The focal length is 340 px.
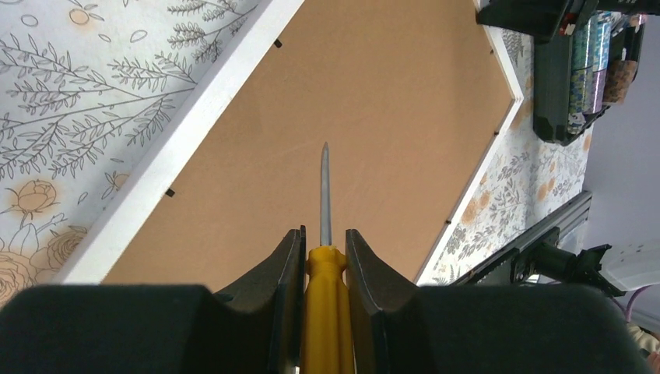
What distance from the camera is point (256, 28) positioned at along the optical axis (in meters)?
0.228

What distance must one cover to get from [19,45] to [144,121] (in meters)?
0.067

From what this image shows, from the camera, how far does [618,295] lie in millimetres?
564

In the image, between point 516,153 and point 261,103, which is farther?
point 516,153

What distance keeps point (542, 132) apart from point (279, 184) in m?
0.494

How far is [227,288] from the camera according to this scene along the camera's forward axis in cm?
7.9

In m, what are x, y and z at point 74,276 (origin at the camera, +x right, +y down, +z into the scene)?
(-0.155, 0.052, 0.199)

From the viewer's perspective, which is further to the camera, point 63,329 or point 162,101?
point 162,101

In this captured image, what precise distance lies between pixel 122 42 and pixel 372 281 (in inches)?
8.42

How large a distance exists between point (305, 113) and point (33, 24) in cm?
16.7

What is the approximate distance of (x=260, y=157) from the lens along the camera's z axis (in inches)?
9.94

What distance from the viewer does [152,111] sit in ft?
0.722

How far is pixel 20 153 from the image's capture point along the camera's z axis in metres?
0.186

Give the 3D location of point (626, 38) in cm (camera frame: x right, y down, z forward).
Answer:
(52.4, -27.0, 59.0)

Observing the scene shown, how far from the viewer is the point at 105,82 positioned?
0.661ft

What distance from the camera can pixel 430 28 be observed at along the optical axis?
33.1 cm

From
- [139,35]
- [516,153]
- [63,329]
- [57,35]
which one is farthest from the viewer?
[516,153]

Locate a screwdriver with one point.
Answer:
[326,312]
